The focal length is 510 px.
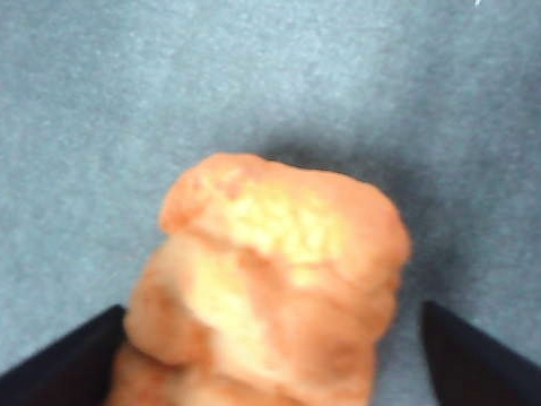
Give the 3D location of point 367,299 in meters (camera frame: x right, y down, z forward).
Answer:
(0.020, 0.019, 0.103)

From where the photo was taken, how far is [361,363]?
0.335 feet

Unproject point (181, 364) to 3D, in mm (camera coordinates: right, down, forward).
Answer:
(-17, 32, 100)

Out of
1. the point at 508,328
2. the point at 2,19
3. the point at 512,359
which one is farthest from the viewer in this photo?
the point at 2,19

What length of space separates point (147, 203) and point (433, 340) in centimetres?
8.3

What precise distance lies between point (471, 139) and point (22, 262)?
0.130 metres

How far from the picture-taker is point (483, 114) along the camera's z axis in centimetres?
13.7

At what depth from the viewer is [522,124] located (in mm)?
136

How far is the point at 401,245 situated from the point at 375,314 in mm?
15

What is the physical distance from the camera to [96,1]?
152 millimetres

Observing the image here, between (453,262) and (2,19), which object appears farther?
(2,19)

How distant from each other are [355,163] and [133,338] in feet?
0.239

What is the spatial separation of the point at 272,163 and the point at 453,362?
5.5cm

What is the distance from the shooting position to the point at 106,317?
114mm

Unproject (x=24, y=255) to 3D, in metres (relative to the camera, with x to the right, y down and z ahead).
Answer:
(-0.070, 0.015, 0.147)

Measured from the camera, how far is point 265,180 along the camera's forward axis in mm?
105

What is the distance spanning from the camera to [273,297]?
99mm

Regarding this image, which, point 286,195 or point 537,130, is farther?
point 537,130

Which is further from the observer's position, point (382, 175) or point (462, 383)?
point (382, 175)

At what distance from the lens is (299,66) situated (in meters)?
0.144

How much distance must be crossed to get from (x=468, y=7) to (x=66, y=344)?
131 millimetres

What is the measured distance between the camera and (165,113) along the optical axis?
147mm

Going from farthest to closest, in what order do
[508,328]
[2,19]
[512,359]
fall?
[2,19] > [508,328] > [512,359]
